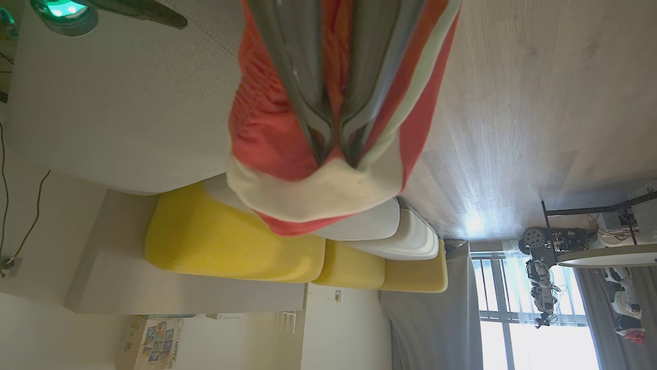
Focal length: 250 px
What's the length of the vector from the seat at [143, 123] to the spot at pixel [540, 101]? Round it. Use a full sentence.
As the crow flies, the seat at [143, 123] to the spot at pixel [540, 101] is 128 cm.

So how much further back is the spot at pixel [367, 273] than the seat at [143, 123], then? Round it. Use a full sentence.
The spot at pixel [367, 273] is more remote from the camera than the seat at [143, 123] by 196 cm.

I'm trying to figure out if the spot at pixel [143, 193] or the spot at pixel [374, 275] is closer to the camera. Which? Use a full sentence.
Of the spot at pixel [143, 193] and the spot at pixel [374, 275], the lower depth value goes to the spot at pixel [143, 193].

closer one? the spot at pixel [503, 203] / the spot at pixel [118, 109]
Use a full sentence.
Between the spot at pixel [503, 203] and the spot at pixel [118, 109], the one that comes first in depth is the spot at pixel [118, 109].

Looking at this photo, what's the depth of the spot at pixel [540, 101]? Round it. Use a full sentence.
From the viewpoint of this photo, the spot at pixel [540, 101] is 92 cm away.

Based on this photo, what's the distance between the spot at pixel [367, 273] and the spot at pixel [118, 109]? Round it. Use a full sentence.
Going straight from the spot at pixel [367, 273] to the spot at pixel [118, 109] covers 238 cm.

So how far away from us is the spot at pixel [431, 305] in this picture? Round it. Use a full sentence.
Looking through the camera, the spot at pixel [431, 305] is about 319 cm away.

